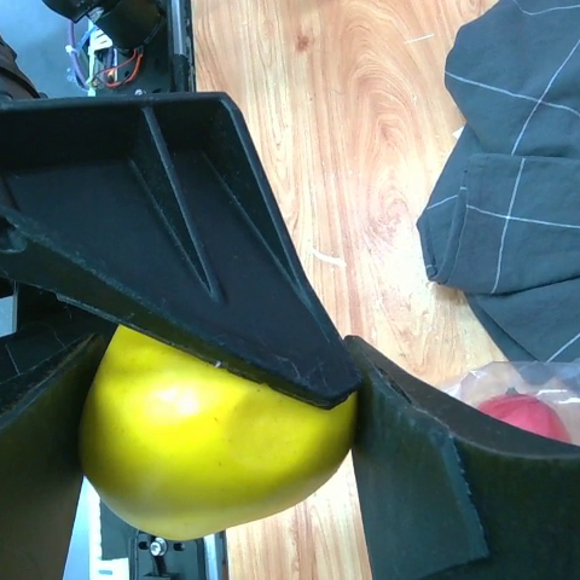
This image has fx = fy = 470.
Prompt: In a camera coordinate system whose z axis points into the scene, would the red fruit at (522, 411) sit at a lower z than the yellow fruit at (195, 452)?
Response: no

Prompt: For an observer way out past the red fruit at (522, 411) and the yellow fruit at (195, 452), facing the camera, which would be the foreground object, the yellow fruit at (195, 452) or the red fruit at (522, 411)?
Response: the red fruit

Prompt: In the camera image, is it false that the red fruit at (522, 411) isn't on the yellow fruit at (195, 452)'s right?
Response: yes

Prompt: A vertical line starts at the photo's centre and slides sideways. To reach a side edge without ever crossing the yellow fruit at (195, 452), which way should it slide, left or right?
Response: right

